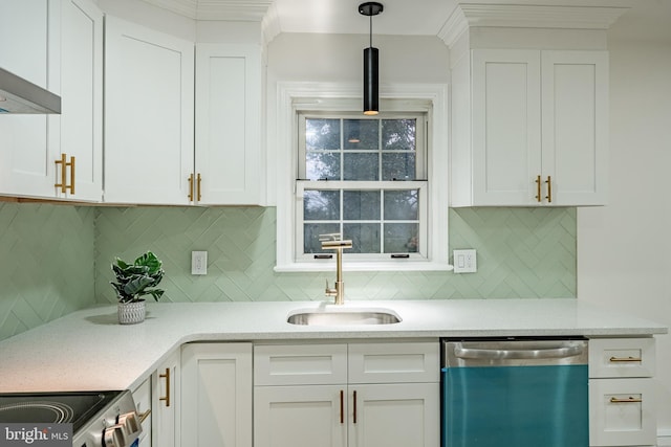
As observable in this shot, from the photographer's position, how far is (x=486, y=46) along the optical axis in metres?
2.32

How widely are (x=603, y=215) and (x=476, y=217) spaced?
75 cm

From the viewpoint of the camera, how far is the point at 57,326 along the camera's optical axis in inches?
78.5

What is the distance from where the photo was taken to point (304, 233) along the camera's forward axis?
2.72 meters

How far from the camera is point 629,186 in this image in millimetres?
2666

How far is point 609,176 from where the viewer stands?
8.70 ft

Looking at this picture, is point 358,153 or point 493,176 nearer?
point 493,176

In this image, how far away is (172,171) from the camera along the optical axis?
211cm

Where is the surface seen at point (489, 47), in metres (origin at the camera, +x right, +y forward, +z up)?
(0.79, 2.32, 0.90)

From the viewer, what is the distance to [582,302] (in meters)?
2.54

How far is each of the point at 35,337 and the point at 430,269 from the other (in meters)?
1.91

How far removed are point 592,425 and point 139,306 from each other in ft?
6.73

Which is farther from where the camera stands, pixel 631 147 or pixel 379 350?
pixel 631 147

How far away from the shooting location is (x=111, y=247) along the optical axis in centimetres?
249

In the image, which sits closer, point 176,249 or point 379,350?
point 379,350

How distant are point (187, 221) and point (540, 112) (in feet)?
6.44

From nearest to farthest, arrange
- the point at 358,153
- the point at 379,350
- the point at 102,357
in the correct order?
1. the point at 102,357
2. the point at 379,350
3. the point at 358,153

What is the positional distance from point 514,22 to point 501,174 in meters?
0.78

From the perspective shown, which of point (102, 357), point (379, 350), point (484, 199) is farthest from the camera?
point (484, 199)

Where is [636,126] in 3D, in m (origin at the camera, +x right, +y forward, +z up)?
(1.77, 2.66, 0.57)

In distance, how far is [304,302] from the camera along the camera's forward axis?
2547 mm

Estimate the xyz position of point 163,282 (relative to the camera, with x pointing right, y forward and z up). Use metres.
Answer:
(-0.95, 2.51, -0.33)

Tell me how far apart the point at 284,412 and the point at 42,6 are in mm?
1737
